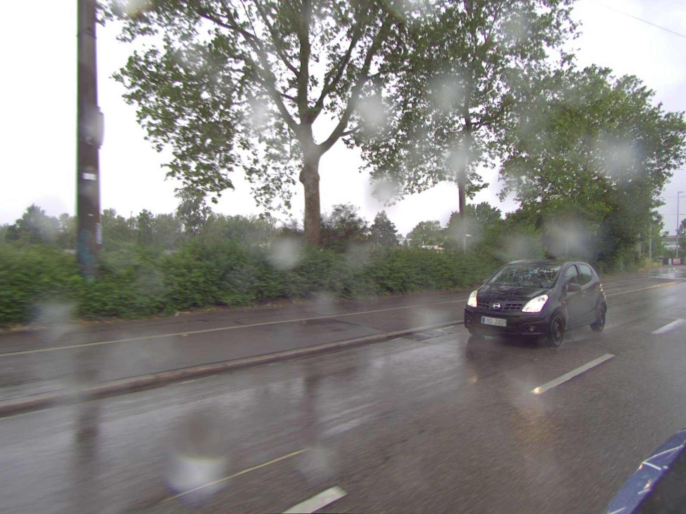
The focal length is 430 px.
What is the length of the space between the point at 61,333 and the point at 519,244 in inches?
852

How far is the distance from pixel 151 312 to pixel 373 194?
35.1ft

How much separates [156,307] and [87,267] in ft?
5.36

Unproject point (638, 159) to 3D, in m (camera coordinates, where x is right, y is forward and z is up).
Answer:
(22.91, 34.69, 7.29)

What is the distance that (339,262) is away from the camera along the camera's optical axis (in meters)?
13.0

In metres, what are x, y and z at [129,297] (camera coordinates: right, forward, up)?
(-4.48, 8.65, -0.81)

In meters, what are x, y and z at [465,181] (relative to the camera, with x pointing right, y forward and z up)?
(5.72, 20.39, 3.42)

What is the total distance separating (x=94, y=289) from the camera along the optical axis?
329 inches

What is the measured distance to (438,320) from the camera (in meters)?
9.78

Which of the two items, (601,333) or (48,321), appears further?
(601,333)

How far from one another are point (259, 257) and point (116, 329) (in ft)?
14.2

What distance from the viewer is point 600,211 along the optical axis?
2883 cm

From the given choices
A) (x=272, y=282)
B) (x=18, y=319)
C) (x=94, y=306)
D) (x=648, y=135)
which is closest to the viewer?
(x=18, y=319)

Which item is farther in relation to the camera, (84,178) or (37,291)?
(84,178)

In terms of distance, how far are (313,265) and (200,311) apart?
3.66m

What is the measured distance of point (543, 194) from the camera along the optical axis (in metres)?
34.8

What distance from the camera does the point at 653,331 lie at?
8.96 metres

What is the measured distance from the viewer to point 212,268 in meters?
10.2

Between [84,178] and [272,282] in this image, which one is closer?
[84,178]

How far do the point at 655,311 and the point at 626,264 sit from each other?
85.8ft

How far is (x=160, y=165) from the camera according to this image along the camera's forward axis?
12.7 metres

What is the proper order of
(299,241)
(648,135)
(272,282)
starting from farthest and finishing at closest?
1. (648,135)
2. (299,241)
3. (272,282)

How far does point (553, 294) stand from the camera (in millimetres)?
7517
